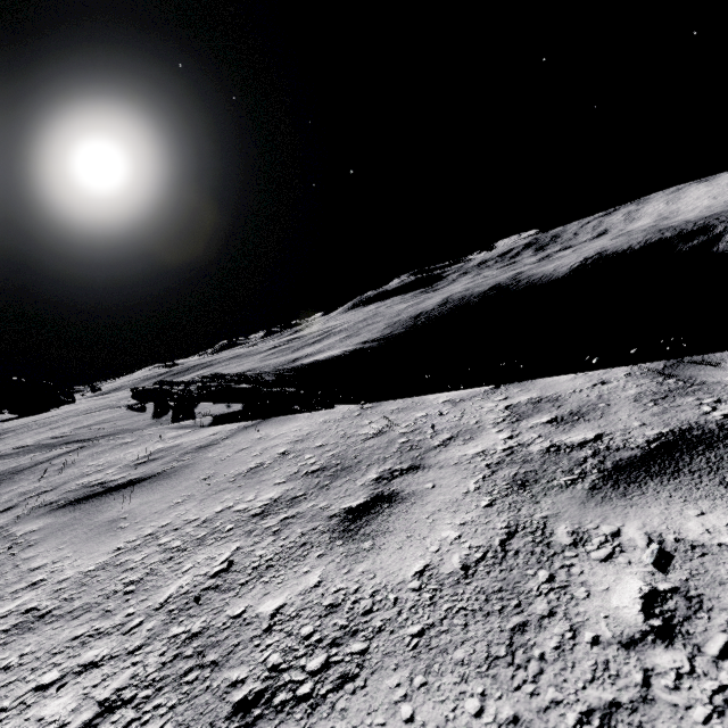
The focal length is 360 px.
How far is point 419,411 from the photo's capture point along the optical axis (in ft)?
10.6

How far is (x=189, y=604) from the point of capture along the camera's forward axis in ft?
4.47

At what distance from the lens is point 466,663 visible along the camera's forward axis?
0.84m

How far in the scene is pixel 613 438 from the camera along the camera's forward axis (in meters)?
1.79

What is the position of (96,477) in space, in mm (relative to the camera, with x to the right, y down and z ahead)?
(-2892, 1222, 3930)

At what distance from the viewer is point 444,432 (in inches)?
101

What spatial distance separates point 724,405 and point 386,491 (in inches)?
68.8

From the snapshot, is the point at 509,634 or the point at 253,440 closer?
the point at 509,634

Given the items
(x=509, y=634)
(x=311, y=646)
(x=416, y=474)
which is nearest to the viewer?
(x=509, y=634)

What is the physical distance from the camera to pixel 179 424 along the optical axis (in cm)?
911

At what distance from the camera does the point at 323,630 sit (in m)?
1.06

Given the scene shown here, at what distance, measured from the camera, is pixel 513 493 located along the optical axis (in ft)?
5.02

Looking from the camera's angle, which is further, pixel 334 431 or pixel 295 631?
pixel 334 431

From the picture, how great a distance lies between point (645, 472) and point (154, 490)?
129 inches

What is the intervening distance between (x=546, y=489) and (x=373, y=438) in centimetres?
151

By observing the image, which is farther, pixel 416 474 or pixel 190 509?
pixel 190 509

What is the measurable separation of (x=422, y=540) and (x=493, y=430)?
1206mm

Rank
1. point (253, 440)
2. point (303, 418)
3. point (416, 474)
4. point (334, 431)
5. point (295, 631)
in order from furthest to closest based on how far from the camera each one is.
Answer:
point (303, 418) → point (253, 440) → point (334, 431) → point (416, 474) → point (295, 631)

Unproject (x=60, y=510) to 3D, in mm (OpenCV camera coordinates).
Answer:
(-2591, 1249, 3111)

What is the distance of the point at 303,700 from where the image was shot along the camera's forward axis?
86 centimetres

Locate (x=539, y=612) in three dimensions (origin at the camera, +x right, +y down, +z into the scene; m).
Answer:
(0.45, 0.63, 0.92)

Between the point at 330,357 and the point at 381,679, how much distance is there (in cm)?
6329

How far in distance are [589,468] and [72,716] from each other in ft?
6.33
